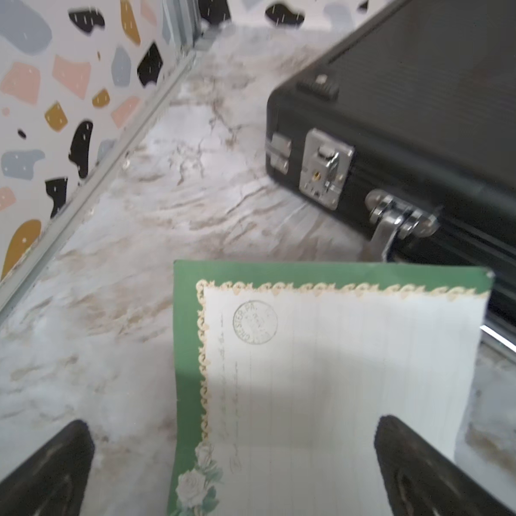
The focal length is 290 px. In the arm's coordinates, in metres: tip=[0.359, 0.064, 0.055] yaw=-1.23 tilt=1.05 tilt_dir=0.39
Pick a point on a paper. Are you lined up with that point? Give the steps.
Paper: pixel (312, 348)
Going straight down, the gripper lands at: (241, 442)
Gap right in the picture ≈ 0.030 m
Gap up in the picture ≈ 0.028 m
Picture right, in the arm's axes = (cos(yaw), sin(yaw)) = (cos(-1.23), sin(-1.23)) = (0.334, -0.942)
Picture up, in the arm's axes = (-sin(yaw), cos(yaw)) = (0.942, 0.334)
Move = gap right · picture right + gap up · picture up = 0.030 · (0.334, -0.942) + 0.028 · (0.942, 0.334) = (0.036, -0.019) m
Target = tip + move = (0.359, 0.064) + (0.036, -0.019) = (0.395, 0.045) m
Distance to move = √(0.036² + (-0.019)²) = 0.041 m
Lined up (within 0.02 m)? 0.041 ≥ 0.02, so no
